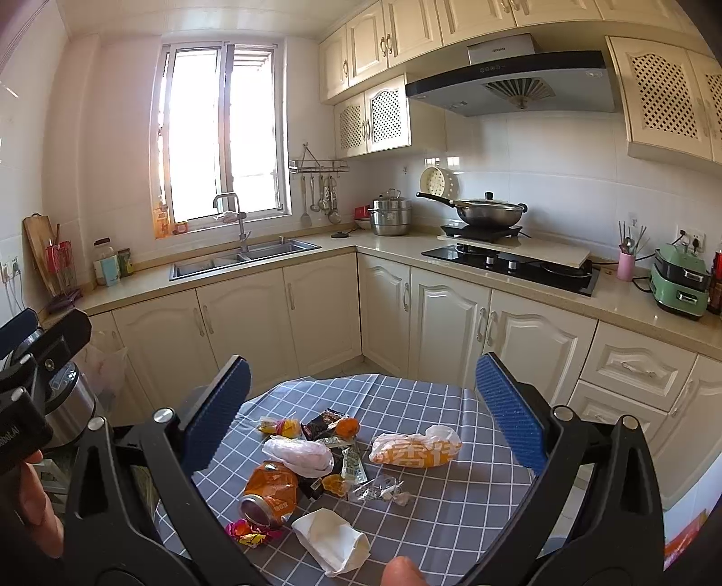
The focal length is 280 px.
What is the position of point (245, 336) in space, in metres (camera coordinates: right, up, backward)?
(-0.560, -0.281, -1.223)

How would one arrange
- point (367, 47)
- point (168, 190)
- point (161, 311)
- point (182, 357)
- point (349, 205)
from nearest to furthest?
1. point (161, 311)
2. point (182, 357)
3. point (367, 47)
4. point (168, 190)
5. point (349, 205)

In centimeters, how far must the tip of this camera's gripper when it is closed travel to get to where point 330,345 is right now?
147.4

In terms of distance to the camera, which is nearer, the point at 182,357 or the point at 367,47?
the point at 182,357

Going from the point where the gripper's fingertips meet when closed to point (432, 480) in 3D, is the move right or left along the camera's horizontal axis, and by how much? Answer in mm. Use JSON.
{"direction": "right", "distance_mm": 98}

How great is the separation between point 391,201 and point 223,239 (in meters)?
1.06

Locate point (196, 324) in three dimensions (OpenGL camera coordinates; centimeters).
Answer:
(-73.6, -20.8, -106.0)

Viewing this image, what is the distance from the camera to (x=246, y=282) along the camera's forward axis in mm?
1177

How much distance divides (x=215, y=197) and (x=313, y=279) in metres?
0.73

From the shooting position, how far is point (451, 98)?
3.456 ft

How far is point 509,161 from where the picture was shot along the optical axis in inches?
47.98

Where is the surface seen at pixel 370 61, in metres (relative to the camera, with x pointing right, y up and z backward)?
(0.043, 1.233, -1.234)

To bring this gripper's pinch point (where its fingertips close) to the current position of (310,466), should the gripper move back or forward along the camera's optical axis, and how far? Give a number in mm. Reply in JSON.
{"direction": "forward", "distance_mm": 166}

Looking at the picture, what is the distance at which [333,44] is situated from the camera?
1.44 m

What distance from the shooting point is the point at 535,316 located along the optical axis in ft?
2.54

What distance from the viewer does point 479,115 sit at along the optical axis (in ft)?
4.15

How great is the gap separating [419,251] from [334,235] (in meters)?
0.70

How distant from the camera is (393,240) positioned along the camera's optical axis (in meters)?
1.62

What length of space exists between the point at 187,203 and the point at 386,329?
4.741ft

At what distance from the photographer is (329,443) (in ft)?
1.24

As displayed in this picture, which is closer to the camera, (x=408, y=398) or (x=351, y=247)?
(x=408, y=398)

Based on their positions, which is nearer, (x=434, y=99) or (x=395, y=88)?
(x=434, y=99)

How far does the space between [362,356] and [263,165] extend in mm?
1454

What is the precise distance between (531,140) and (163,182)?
6.843 ft

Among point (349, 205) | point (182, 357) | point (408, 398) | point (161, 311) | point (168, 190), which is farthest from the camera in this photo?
point (349, 205)

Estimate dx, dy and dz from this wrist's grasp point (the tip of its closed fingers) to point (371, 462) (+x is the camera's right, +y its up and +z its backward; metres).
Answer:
(0.012, -0.244, -0.228)

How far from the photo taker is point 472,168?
4.631 ft
